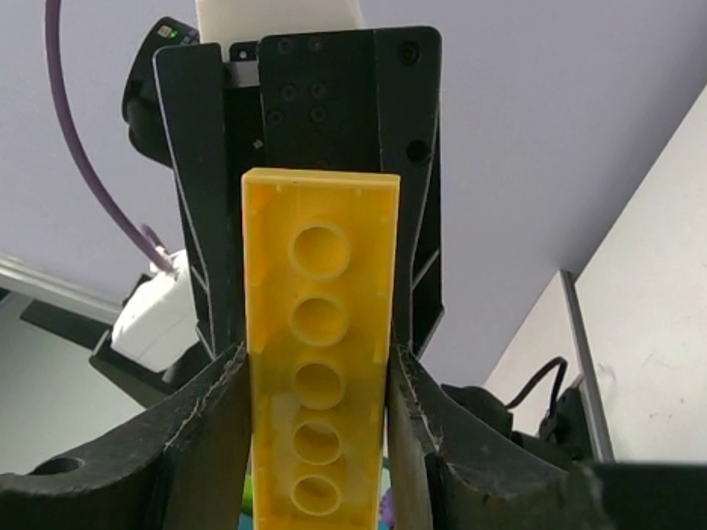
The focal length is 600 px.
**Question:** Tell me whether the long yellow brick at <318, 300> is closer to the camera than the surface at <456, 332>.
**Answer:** yep

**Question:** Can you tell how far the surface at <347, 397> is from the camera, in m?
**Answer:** 0.134m

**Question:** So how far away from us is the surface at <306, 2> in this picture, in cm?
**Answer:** 20.4cm

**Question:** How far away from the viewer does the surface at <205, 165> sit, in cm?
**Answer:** 18.8cm

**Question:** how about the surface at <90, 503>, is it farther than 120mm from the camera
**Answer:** nope

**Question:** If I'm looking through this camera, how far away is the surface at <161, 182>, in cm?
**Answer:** 78.5cm

